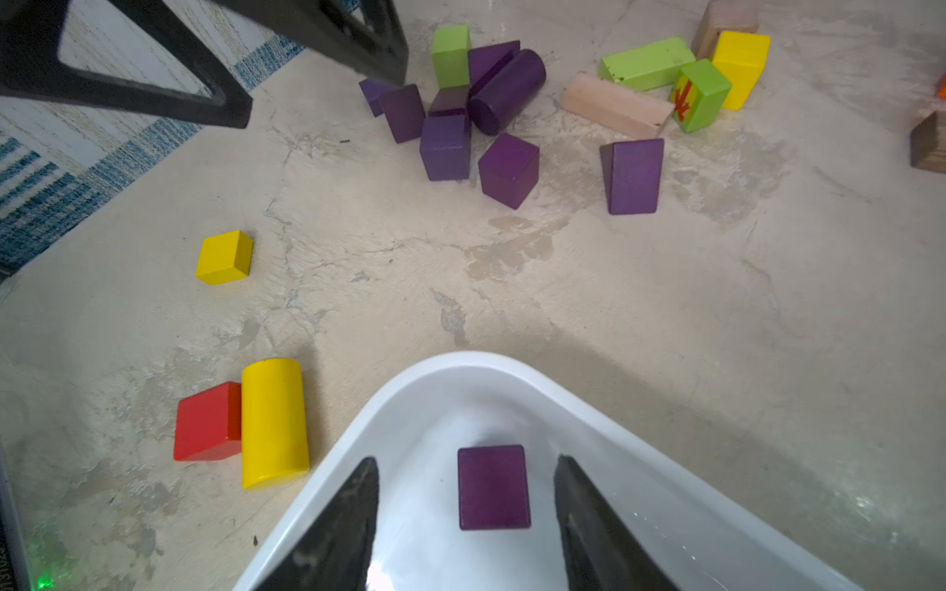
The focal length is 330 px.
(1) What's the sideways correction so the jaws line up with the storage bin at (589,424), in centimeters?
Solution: Right by 4.0 cm
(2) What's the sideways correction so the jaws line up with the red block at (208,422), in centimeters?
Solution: Left by 13.6 cm
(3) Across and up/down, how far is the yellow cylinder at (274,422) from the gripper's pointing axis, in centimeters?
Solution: Left by 10.0 cm, down by 4.3 cm
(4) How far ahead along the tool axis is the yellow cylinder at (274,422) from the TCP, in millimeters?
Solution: 61 mm
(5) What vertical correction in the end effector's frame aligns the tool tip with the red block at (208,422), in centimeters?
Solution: Down by 4.5 cm
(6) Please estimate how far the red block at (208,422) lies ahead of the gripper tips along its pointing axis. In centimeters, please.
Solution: 6.2 cm
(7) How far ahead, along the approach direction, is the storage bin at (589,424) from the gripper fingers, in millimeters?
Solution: 20 mm
